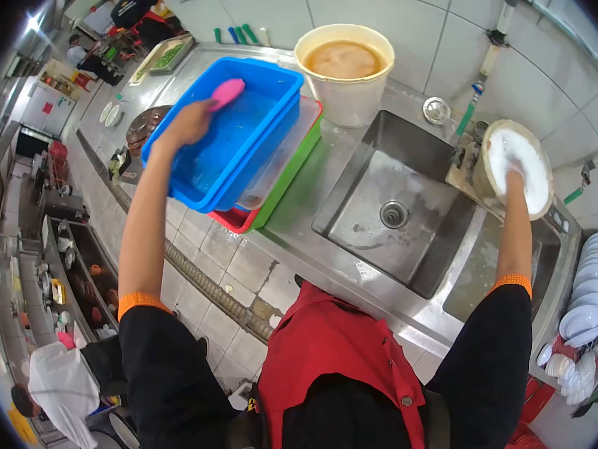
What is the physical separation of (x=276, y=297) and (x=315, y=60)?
4.533 feet

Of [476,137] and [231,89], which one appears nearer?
[231,89]

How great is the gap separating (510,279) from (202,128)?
0.57 meters

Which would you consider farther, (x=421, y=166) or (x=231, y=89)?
(x=421, y=166)

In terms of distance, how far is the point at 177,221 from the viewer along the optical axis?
5.857 ft

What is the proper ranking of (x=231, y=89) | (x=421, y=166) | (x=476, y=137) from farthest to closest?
1. (x=421, y=166)
2. (x=476, y=137)
3. (x=231, y=89)

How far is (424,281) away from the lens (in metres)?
0.76

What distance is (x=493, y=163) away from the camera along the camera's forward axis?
14.69 inches

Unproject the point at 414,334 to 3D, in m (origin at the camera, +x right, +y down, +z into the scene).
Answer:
(0.314, 0.299, 0.518)

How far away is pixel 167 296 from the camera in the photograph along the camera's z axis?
175.3 cm

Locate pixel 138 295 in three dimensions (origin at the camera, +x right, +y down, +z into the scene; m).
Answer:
(-0.210, 0.089, 0.235)

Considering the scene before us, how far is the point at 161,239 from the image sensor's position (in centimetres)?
29.5

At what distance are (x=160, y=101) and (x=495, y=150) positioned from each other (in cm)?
137.7

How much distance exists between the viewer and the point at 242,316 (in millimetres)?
1591

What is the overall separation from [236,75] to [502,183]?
0.65m

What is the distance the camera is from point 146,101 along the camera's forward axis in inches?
36.08

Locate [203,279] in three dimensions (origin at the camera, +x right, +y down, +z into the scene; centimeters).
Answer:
(-77.7, 43.5, 170.7)

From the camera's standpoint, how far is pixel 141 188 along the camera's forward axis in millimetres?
272

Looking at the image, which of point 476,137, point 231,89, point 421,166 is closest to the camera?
point 231,89

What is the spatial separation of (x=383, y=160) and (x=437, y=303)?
2.068 feet

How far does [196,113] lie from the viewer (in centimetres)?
33.4

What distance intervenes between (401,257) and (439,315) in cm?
36.0

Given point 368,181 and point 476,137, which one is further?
point 368,181
